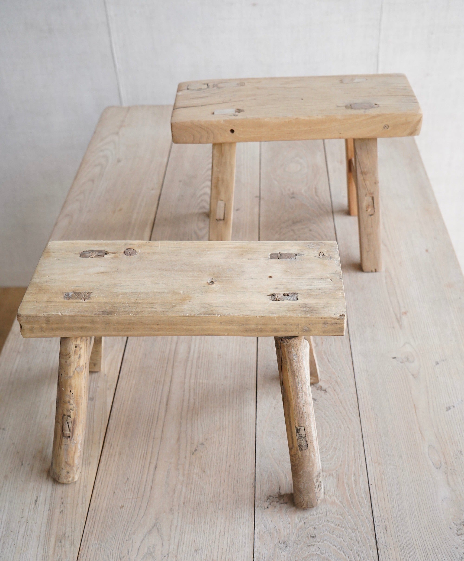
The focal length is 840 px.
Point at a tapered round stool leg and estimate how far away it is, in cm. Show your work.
Pixel: (300, 421)
Endpoints: (290, 337), (310, 507)
Apparent size = sqrt((310 - 290)^2 + (507 - 337)^2) = 171 px
Real size: about 22.0 cm
Depth = focal length * real size / apparent size = 840 * 22.0 / 171 = 108.1 cm
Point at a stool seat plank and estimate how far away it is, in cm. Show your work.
Pixel: (184, 288)
Endpoints: (27, 290), (340, 288)
Apparent size = sqrt((340 - 27)^2 + (290 - 288)^2) = 313 px
Real size: about 39.9 cm
Depth = focal length * real size / apparent size = 840 * 39.9 / 313 = 107.1 cm
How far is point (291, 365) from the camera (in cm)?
108.0
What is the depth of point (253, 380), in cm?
126.7
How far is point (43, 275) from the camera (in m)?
1.10
